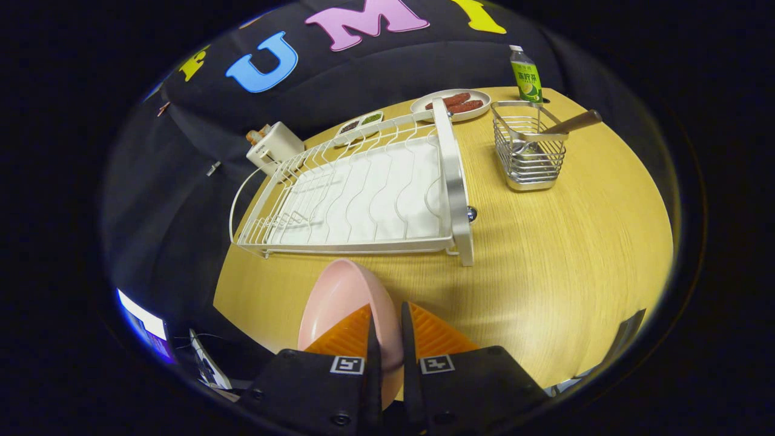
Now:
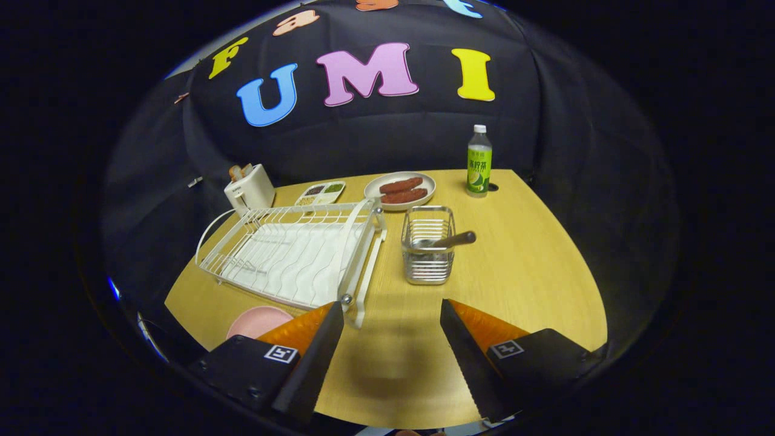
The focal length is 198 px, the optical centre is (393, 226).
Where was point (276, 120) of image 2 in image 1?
[281, 78]
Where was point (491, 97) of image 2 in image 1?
[503, 30]
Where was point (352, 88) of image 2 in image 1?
[356, 31]
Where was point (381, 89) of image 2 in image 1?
[390, 27]
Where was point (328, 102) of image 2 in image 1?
[335, 47]
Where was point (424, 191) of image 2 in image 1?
[479, 102]
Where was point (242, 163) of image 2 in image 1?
[258, 128]
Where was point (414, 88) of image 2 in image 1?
[424, 23]
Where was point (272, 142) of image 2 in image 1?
[284, 98]
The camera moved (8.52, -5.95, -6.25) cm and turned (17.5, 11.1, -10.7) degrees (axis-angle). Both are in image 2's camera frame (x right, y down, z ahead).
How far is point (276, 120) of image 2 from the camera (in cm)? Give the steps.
Same point in image 1: (281, 78)
Lens distortion: too large to triangulate
Estimated depth: about 58.9 cm
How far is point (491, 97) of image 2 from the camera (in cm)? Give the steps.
Same point in image 1: (503, 30)
Lens distortion: too large to triangulate
Estimated depth: about 53.7 cm
